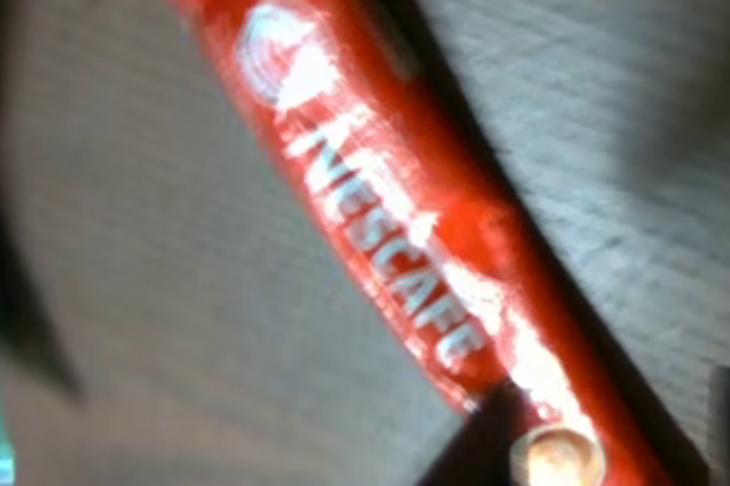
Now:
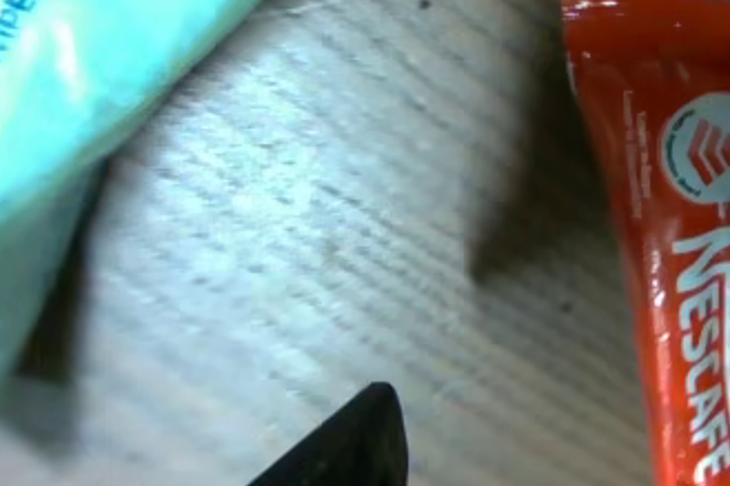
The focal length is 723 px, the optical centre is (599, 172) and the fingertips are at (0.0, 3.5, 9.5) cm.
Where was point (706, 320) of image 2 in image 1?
[366, 212]
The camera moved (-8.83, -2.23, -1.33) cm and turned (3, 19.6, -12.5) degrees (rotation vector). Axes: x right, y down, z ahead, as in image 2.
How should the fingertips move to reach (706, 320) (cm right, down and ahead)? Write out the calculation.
Match in image 1: (366, 212)
Lens distortion: small
Without the rotation = (366, 212) rotated by (-3, -19.6, 12.5) degrees = (37, 169)
Shift in x = 37 - 706 = -669 px
Pixels from centre = 37 - 599 = -562 px
Depth = (focal length · move right - pixels from centre · move ahead) / shift = (723 · (-8.83) - (-562) · (-1.33)) / (-669) = (-6384.09 - 747.46) / (-669) = -7131.55 / (-669) = 10.7 cm
Right of the camera = (x - centre x) · depth / focal length = (706 - 599) · 10.7 / 723 = 1.6 cm
Down from the camera = (y - centre y) · depth / focal length = (320 - 172) · 10.7 / 723 = 2.2 cm
From the fingertips = (right, down, depth) - fingertips = (1.6, 2.2, 10.7) - (0.0, 3.5, 9.5) = (1.6, -1.3, 1.2) cm
Between the fingers? no
